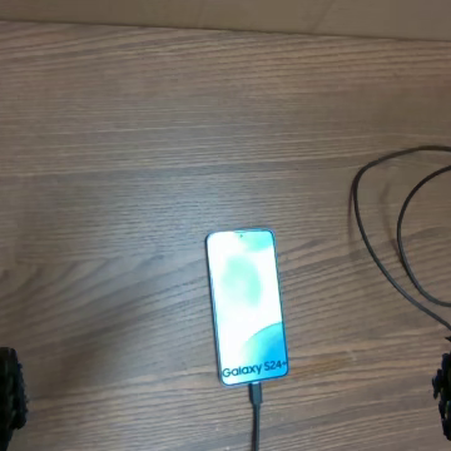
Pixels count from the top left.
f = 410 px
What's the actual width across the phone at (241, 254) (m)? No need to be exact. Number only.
0.08
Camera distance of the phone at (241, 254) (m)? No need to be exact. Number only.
0.44
